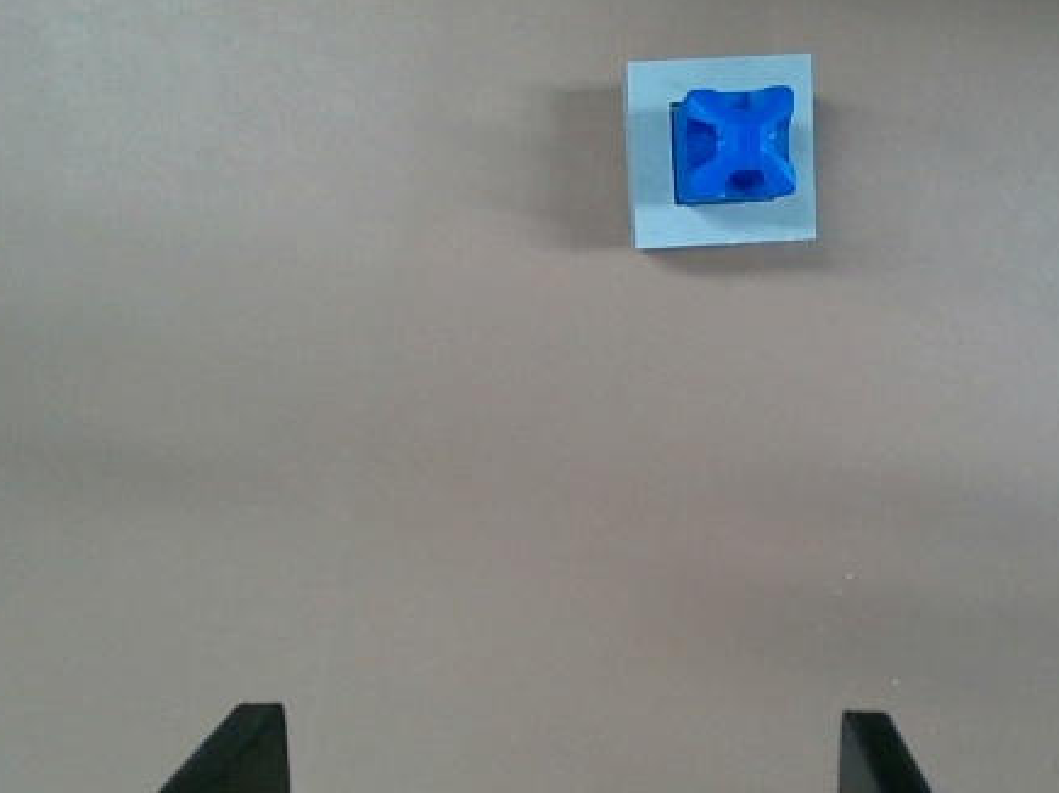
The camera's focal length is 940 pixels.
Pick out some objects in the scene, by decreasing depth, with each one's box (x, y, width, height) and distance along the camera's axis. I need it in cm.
1. light blue square block: [623, 54, 193, 197], 45.7 cm
2. blue plastic block: [672, 85, 124, 122], 39.4 cm

